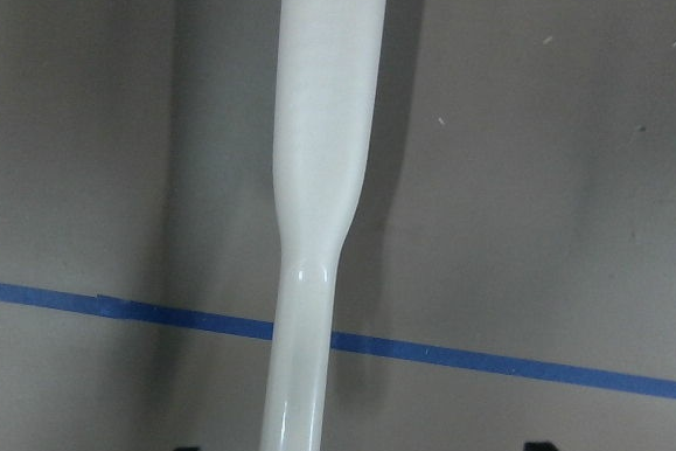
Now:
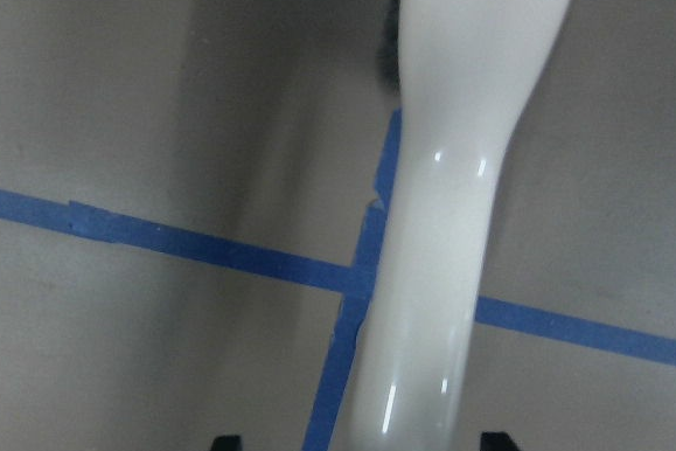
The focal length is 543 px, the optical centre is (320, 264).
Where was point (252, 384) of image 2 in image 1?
[225, 408]
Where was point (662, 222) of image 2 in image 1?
[487, 278]
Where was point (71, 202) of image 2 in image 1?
[98, 295]
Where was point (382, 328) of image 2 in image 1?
[273, 362]
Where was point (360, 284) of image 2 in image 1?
hidden
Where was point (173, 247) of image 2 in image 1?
[165, 319]
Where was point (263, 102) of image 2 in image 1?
[214, 224]
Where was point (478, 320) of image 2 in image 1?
[372, 353]
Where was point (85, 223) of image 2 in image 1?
[108, 308]
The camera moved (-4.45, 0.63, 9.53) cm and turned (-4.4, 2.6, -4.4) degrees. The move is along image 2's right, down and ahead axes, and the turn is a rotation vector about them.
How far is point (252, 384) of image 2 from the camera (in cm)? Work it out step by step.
Match in image 1: (225, 408)
Lens distortion: small
Without the rotation = (225, 408) rotated by (4.4, -2.6, 4.4) degrees = (192, 357)
Parallax in x = 192 − 252 = -60 px
Pixels from centre = 192 − 320 = -128 px
Depth = (focal length × move right − pixels from centre × move ahead) ÷ parallax = (543 × (-4.45) − (-128) × 9.53) ÷ (-60) = (-2416.35 − (-1219.84)) ÷ (-60) = -1196.51 ÷ (-60) = 19.9 cm
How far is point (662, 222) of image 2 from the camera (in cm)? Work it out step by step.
Match in image 1: (487, 278)
Lens distortion: small
Without the rotation = (487, 278) rotated by (4.4, -2.6, 4.4) degrees = (460, 248)
Parallax in x = 460 − 662 = -202 px
Pixels from centre = 460 − 320 = 140 px
Depth = (focal length × move right − pixels from centre × move ahead) ÷ parallax = (543 × (-4.45) − 140 × 9.53) ÷ (-202) = (-2416.35 − 1334.2) ÷ (-202) = -3750.55 ÷ (-202) = 18.6 cm
